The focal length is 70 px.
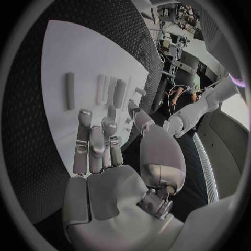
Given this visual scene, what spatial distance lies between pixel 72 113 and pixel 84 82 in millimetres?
55

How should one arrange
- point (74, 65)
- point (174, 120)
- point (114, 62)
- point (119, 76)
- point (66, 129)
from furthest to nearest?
1. point (174, 120)
2. point (119, 76)
3. point (114, 62)
4. point (66, 129)
5. point (74, 65)

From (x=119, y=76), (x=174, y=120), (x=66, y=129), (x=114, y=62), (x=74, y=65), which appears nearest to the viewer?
(x=74, y=65)

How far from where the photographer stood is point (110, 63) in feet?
0.451

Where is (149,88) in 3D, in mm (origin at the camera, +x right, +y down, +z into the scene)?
(175, -197, 423)

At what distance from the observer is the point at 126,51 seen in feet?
0.496

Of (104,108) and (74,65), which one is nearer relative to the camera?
(74,65)

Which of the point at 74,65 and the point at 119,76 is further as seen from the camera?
the point at 119,76

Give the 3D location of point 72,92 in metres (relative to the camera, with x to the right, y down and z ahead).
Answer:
(-0.083, -0.042, 0.091)

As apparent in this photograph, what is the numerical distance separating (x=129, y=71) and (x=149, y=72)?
0.650 feet

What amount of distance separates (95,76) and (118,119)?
0.158m

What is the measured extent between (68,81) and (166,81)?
1.575m

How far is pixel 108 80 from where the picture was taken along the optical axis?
15.6cm

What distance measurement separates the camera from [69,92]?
89mm

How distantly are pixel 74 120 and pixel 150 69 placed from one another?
1.293ft

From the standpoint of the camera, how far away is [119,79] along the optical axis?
0.182 meters

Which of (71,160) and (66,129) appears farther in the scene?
(71,160)

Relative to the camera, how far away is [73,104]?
0.101m

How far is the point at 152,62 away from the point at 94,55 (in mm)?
330

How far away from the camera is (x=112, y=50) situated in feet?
0.399

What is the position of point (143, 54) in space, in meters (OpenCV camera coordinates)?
(0.078, -0.222, 0.216)

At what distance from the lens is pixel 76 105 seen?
120 millimetres

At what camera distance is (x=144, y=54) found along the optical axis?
220mm
